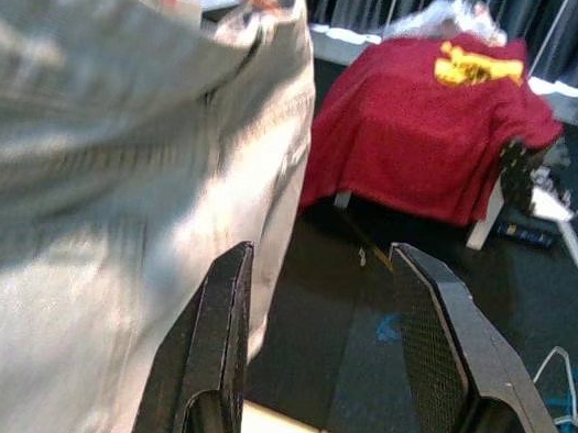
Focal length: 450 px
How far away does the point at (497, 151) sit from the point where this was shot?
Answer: 0.997 metres
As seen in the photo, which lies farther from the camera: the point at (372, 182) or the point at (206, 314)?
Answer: the point at (372, 182)
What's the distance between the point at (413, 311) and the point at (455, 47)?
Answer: 1.345 metres
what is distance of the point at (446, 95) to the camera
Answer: 1.101 metres
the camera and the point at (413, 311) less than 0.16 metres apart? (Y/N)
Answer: Y
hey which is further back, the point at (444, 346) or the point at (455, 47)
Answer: the point at (455, 47)
